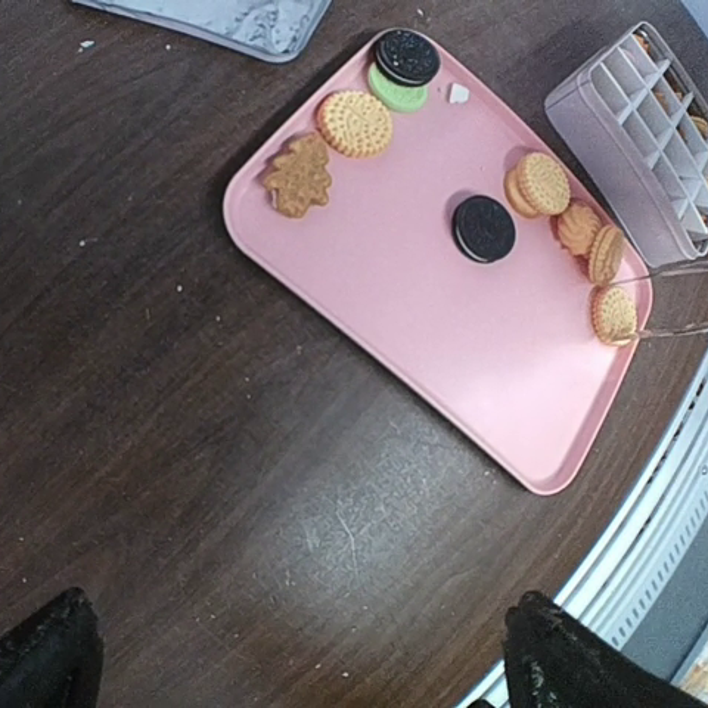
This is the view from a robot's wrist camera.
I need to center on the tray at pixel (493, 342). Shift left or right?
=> Right.
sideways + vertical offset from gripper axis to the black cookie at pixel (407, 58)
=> Right: 7.0 centimeters, up: 16.0 centimeters.
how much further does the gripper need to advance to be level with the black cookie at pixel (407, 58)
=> 28.4 centimeters.
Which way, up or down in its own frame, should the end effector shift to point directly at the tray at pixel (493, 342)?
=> Down.
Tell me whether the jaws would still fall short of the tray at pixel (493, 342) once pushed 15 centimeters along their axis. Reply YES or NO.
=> YES.
